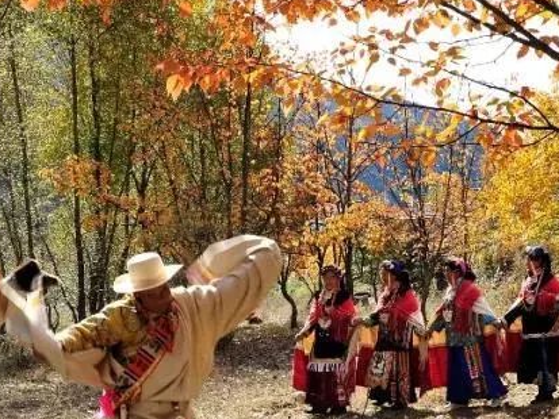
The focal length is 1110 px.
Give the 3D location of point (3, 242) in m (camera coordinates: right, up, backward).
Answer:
(-9.26, -1.14, -38.61)

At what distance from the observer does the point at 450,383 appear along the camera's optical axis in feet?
41.6

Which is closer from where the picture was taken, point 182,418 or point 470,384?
point 182,418

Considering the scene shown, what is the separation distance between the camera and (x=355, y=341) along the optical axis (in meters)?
13.5

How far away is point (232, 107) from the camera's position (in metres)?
25.0

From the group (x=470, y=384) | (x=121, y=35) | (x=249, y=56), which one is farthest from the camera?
(x=121, y=35)

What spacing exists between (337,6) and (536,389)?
9262 millimetres

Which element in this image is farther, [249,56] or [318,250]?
[318,250]

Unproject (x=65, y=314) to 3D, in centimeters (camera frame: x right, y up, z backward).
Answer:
(-843, -419, -4507)

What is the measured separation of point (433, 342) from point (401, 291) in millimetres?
759

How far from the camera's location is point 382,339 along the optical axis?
13.3m

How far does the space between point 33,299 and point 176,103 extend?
656 inches

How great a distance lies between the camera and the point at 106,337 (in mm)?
6599

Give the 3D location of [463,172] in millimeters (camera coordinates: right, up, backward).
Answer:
(4154, 840, -24807)

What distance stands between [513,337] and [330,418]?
7.87 feet

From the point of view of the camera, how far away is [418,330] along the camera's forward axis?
1313cm

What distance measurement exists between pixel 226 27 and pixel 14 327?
2.26 metres

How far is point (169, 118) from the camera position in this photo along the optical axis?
22.6 m

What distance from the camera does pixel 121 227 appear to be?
27.5 meters

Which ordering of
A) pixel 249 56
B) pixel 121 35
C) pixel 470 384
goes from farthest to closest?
pixel 121 35 → pixel 470 384 → pixel 249 56

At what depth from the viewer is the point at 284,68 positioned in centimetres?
564

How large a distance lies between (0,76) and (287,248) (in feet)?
23.4

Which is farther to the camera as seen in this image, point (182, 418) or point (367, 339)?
point (367, 339)
